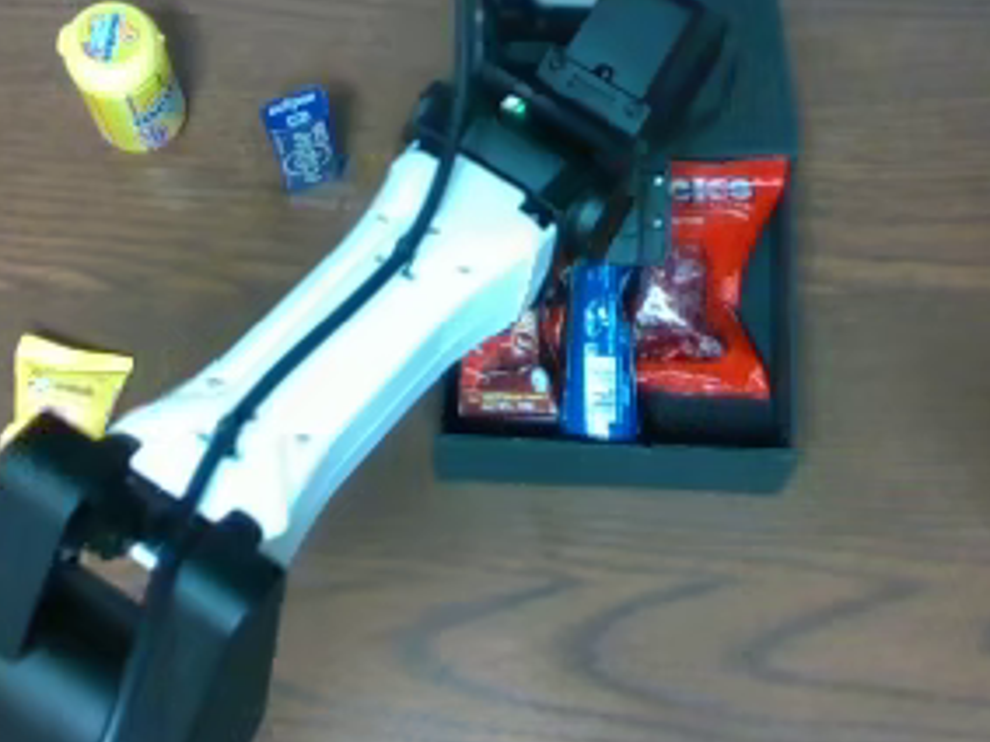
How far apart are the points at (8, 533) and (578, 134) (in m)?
0.255
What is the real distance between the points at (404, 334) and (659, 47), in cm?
18.7
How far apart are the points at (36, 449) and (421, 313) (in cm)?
13.5
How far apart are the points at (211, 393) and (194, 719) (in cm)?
10.1
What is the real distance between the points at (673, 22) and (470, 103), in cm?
9.8
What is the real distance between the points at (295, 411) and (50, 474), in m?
0.077
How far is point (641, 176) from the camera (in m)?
0.770
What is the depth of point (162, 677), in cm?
46.5
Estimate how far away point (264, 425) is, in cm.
49.6
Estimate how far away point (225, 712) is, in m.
0.495
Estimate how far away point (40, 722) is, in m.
0.495
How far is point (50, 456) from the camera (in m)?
0.472
